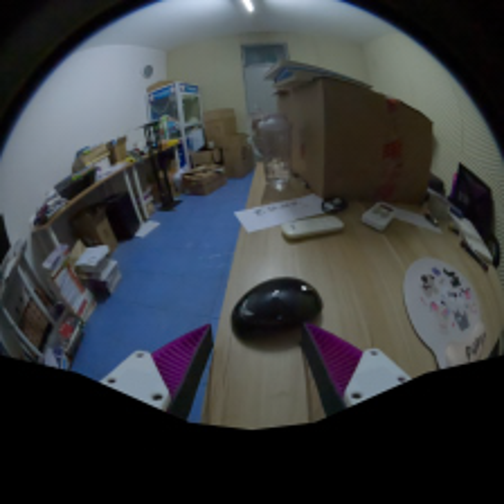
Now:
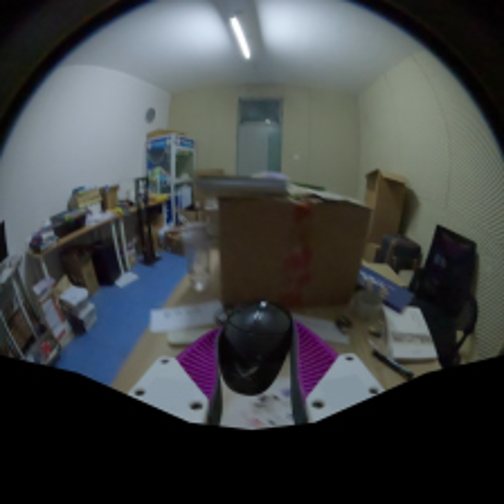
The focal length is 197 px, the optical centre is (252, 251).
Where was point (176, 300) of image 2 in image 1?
[260, 199]
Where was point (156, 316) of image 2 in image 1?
[244, 216]
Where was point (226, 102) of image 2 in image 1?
[227, 49]
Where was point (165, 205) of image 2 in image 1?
[177, 150]
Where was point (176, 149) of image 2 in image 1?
[182, 95]
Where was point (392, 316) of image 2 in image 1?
[458, 220]
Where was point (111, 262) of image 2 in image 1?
[128, 213]
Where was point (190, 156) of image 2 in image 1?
[196, 101]
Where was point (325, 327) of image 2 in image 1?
[419, 219]
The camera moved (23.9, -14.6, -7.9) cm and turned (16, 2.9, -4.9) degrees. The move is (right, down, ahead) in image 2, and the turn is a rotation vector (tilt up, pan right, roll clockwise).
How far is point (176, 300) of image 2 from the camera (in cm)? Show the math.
In image 1: (260, 199)
Lens distortion: too large to triangulate
Depth by eye ≈ 58.3 cm
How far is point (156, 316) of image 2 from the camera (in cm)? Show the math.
In image 1: (244, 216)
Lens distortion: too large to triangulate
Depth by eye ≈ 50.0 cm
